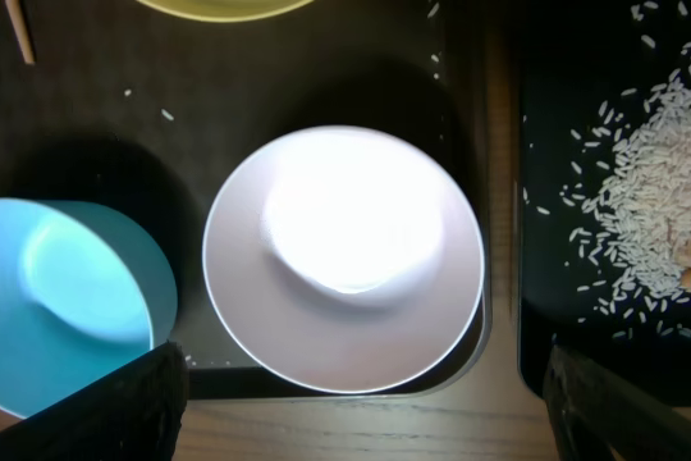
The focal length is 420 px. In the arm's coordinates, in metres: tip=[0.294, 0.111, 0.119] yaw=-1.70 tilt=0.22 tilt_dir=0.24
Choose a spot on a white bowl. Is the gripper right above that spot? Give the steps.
White bowl: at (343, 250)
Where the gripper would land: (381, 241)
Gap right in the image ≈ -0.021 m
Gap up in the image ≈ -0.005 m
Image right, in the arm's axes = (cos(yaw), sin(yaw)) = (cos(-1.70), sin(-1.70)) = (-0.129, -0.992)
Image up, in the arm's axes = (-sin(yaw), cos(yaw)) = (0.992, -0.129)
Move = gap right × image right + gap up × image up = -0.021 × (-0.129, -0.992) + (-0.005) × (0.992, -0.129) = (-0.002, 0.021) m
New position = tip + move = (0.294, 0.111) + (-0.002, 0.021) = (0.292, 0.132) m
Distance to move = √((-0.002)² + 0.021²) = 0.021 m
Lined up (within 0.02 m)? 0.021 ≥ 0.02, so no
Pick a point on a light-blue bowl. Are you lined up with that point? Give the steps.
Light-blue bowl: at (67, 290)
Where the gripper would land: (381, 241)
Gap right in the image ≈ -0.185 m
Gap up in the image ≈ -0.035 m
Image right, in the arm's axes = (cos(yaw), sin(yaw)) = (cos(-1.70), sin(-1.70)) = (-0.129, -0.992)
Image up, in the arm's axes = (-sin(yaw), cos(yaw)) = (0.992, -0.129)
Move = gap right × image right + gap up × image up = -0.185 × (-0.129, -0.992) + (-0.035) × (0.992, -0.129) = (-0.011, 0.188) m
New position = tip + move = (0.294, 0.111) + (-0.011, 0.188) = (0.283, 0.299) m
Distance to move = √((-0.011)² + 0.188²) = 0.188 m
Lined up (within 0.02 m)? 0.188 ≥ 0.02, so no
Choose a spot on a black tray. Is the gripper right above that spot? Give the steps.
Black tray: at (329, 64)
Where the gripper would land: (381, 241)
Gap right in the image ≈ -0.026 m
Gap up in the image ≈ 0.087 m
Image right, in the arm's axes = (cos(yaw), sin(yaw)) = (cos(-1.70), sin(-1.70)) = (-0.129, -0.992)
Image up, in the arm's axes = (-sin(yaw), cos(yaw)) = (0.992, -0.129)
Move = gap right × image right + gap up × image up = -0.026 × (-0.129, -0.992) + 0.087 × (0.992, -0.129) = (0.090, 0.015) m
New position = tip + move = (0.294, 0.111) + (0.090, 0.015) = (0.384, 0.126) m
Distance to move = √(0.090² + 0.015²) = 0.091 m
Lined up (within 0.02 m)? 0.091 ≥ 0.02, so no
